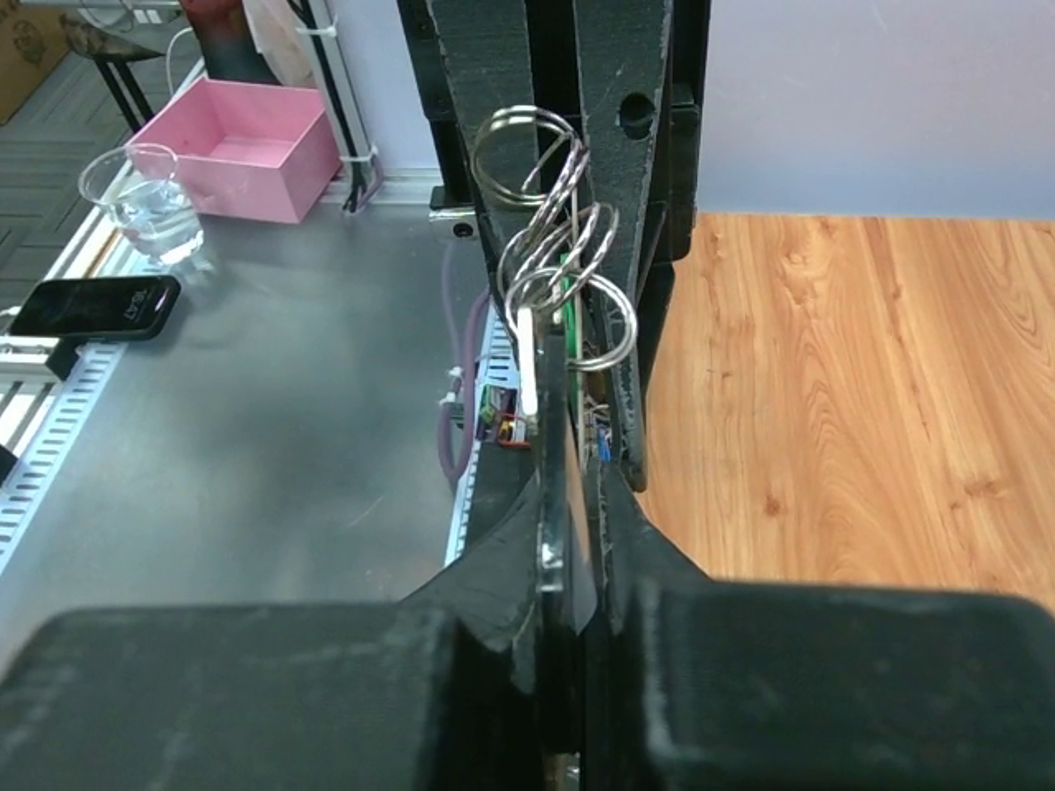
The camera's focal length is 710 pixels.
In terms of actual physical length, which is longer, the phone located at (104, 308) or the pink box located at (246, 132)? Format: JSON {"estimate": "pink box"}
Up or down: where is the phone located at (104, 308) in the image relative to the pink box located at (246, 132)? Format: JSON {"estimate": "down"}
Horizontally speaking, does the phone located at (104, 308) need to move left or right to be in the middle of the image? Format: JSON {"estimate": "right"}
